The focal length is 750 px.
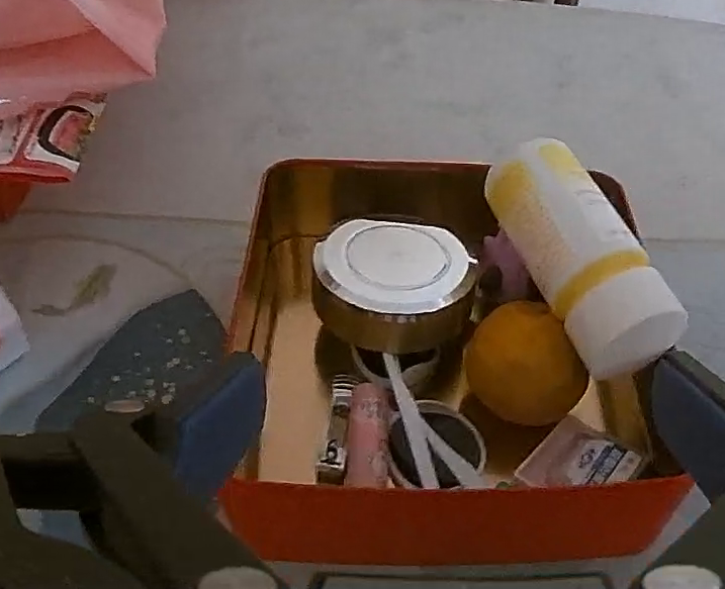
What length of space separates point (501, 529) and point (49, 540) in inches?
8.94

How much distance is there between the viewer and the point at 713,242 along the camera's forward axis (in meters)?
0.426

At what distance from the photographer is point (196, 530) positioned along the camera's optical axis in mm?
74

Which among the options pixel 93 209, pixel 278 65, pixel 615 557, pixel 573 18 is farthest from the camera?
pixel 573 18

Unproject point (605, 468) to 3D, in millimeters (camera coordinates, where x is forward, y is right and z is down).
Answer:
(293, 97, 73)

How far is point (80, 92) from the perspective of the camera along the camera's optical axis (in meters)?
0.337

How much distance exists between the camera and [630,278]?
0.275 m

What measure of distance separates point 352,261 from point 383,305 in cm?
3.1

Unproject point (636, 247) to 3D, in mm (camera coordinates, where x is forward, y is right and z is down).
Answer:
(288, 109, -17)

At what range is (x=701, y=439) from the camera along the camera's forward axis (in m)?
0.116

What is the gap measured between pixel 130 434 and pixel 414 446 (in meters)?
0.218

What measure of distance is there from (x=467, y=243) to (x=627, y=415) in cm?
12.6

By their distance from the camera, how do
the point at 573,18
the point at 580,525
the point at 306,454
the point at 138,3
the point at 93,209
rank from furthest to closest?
the point at 573,18 > the point at 93,209 > the point at 138,3 > the point at 306,454 > the point at 580,525

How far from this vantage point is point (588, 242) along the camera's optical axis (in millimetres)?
287

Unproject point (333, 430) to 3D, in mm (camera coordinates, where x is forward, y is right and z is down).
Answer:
(328, -14, 60)

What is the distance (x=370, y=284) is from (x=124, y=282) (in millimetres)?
152

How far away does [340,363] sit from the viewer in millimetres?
362

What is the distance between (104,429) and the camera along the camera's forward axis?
99mm

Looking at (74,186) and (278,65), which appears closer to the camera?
(74,186)

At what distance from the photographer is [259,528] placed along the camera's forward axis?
0.907 feet

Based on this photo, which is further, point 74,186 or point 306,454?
point 74,186

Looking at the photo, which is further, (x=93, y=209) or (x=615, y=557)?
(x=93, y=209)

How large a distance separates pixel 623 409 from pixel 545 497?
0.101 metres
